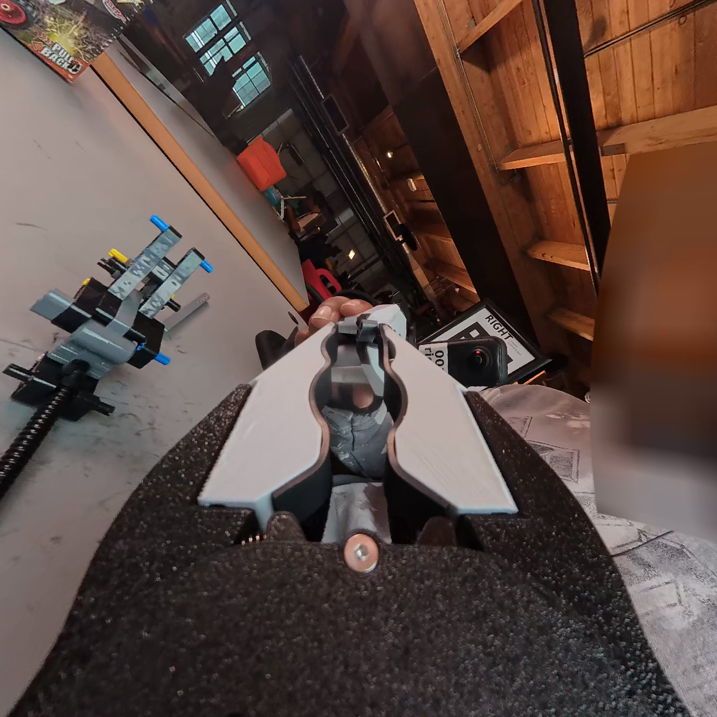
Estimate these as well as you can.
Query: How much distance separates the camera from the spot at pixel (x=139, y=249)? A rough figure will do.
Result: 28cm
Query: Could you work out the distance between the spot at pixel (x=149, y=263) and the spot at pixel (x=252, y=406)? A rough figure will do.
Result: 13cm
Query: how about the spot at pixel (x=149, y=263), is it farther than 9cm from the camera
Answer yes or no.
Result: Yes
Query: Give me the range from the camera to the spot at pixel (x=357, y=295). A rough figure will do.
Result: 25cm
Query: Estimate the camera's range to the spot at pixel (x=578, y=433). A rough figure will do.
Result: 31cm
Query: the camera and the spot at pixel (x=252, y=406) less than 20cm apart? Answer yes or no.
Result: Yes
